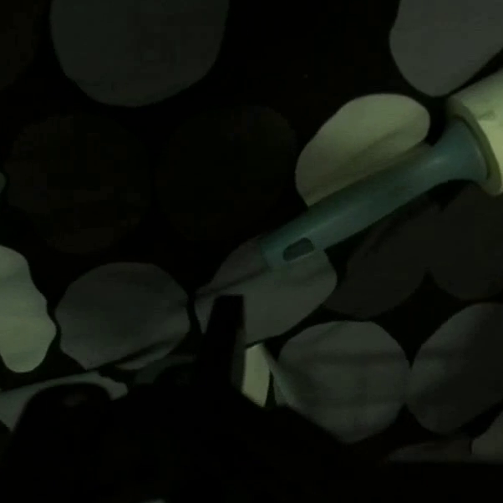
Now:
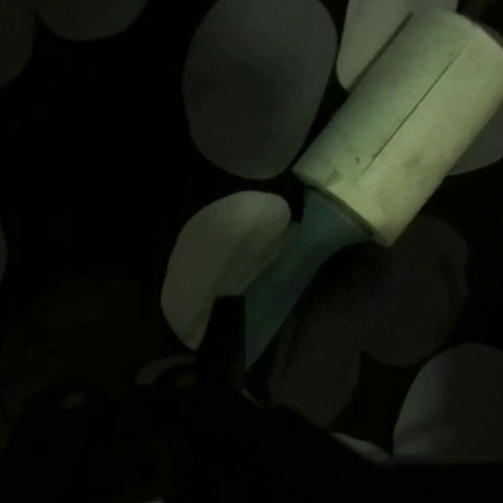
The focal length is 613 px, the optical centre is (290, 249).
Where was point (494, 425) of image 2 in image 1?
[494, 383]
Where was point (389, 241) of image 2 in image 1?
[500, 190]
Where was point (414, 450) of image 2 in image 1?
[432, 368]
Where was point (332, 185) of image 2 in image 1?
[484, 120]
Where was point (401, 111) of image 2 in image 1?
out of view
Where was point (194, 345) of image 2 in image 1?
[310, 202]
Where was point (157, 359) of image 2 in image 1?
[277, 200]
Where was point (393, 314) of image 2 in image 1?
[464, 254]
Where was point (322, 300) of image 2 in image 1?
[419, 215]
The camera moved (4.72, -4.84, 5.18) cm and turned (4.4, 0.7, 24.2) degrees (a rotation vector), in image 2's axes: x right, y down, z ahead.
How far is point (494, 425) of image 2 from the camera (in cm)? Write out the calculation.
Same point in image 1: (494, 383)
Lens distortion: small
With the camera's turn undone = (494, 383) rotated by (-4.4, -0.7, -24.2) degrees = (536, 335)
Disparity in y = 335 − 425 = -90 px
Pixels from centre = 335 − 249 = 86 px
Depth = (focal length × move down − pixels from centre × move ahead) / disparity = (613 × (-4.84) − 86 × 5.18) / (-90) = (-2966.92 − 445.48) / (-90) = -3412.4 / (-90) = 37.9 cm
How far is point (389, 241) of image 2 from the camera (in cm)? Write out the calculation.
Same point in image 1: (500, 190)
Lens distortion: small
With the camera's turn undone = (500, 190) rotated by (-4.4, -0.7, -24.2) degrees = (458, 158)
Disparity in y = 158 − 241 = -83 px
Pixels from centre = 158 − 249 = -91 px
Depth = (focal length × move down − pixels from centre × move ahead) / disparity = (613 × (-4.84) − (-91) × 5.18) / (-83) = (-2966.92 − (-471.38)) / (-83) = -2495.54 / (-83) = 30.1 cm
